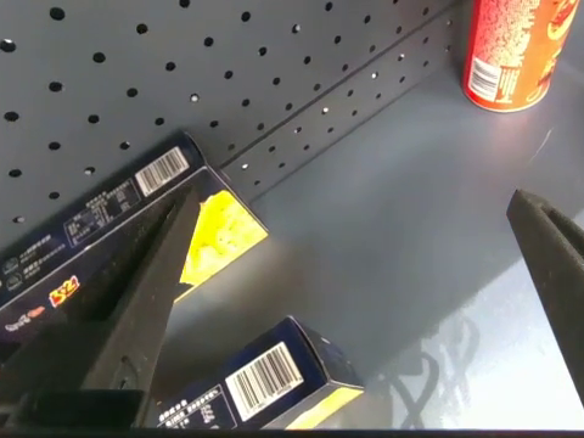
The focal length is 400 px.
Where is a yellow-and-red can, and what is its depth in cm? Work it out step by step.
Location: (521, 28)
Edge pixels: (469, 45), (556, 58)
Span in pixels = sqrt((556 - 469)^2 + (58 - 45)^2) = 88 px
True span: about 5.8 cm
Distance from the camera = focal length * true span / span in pixels = 400 * 5.8 / 88 = 26.4 cm
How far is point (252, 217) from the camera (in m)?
0.288
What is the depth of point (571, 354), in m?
0.091
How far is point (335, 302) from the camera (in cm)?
28.1
